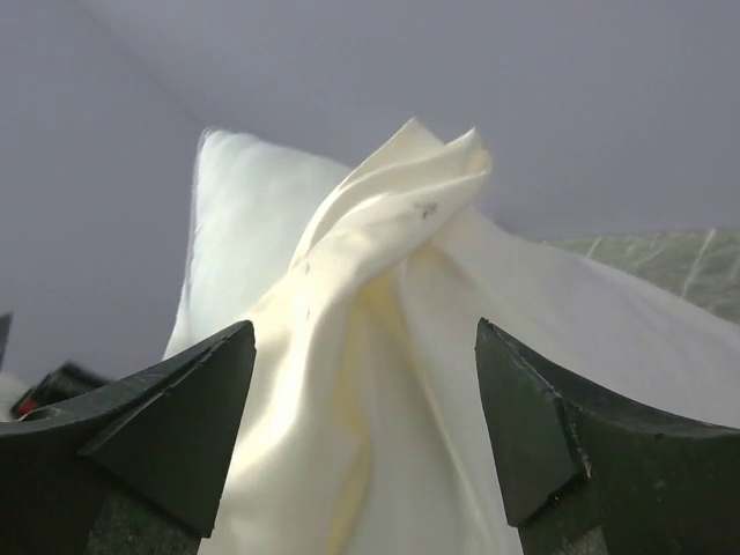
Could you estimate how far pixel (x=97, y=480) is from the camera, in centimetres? 6.7 centimetres.
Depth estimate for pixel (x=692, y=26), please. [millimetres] 452 millimetres.
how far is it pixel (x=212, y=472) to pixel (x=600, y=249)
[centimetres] 72.7 centimetres.
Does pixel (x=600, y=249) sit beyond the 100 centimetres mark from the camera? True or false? False.
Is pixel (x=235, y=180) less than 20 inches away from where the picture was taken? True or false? True.
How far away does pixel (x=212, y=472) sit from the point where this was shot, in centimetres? 11.1 centimetres.
